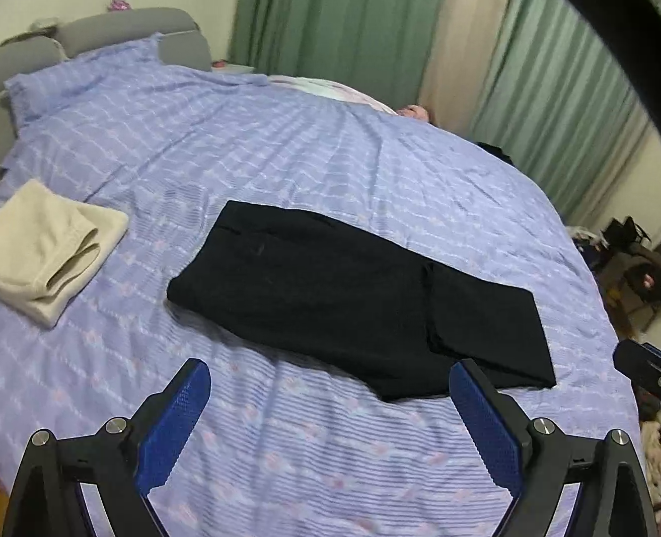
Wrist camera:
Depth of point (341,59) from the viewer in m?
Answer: roughly 1.829 m
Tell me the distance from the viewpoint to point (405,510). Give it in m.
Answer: roughly 0.263 m
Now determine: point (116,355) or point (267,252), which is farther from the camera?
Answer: point (267,252)
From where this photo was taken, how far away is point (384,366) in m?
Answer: roughly 0.361 m
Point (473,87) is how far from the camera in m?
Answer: roughly 1.700 m
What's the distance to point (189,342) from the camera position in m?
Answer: roughly 0.354 m
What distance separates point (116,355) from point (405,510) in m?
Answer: roughly 0.394 m
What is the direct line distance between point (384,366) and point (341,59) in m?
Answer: roughly 2.170 m
